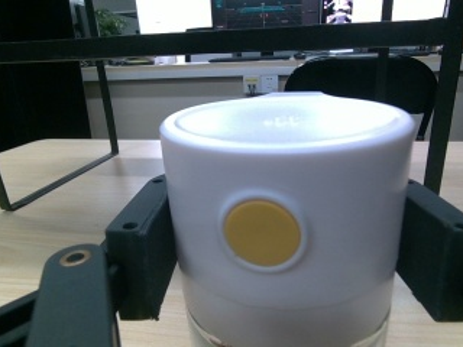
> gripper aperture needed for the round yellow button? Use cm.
1.5 cm
